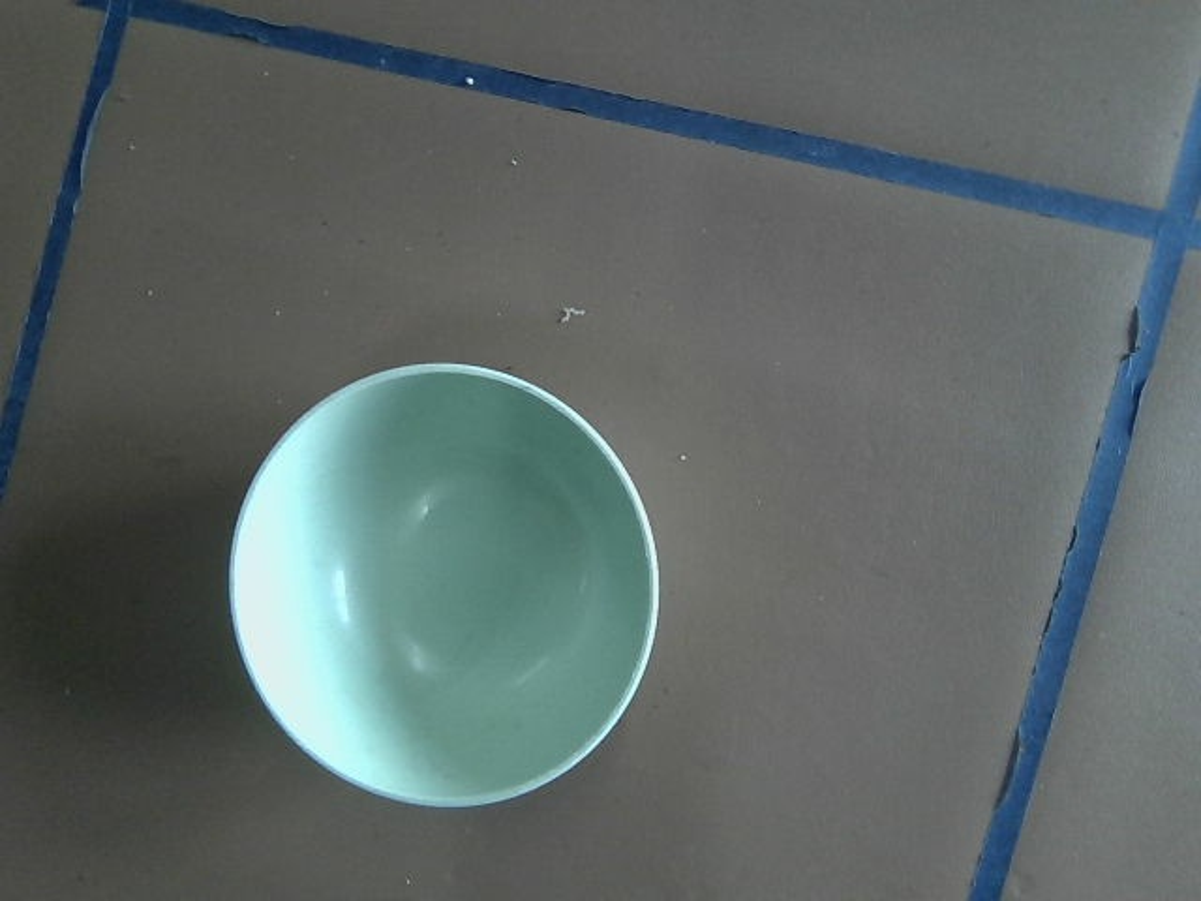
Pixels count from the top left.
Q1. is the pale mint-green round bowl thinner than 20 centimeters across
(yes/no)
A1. Yes.

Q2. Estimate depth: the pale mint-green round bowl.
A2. Roughly 31.1 centimeters.

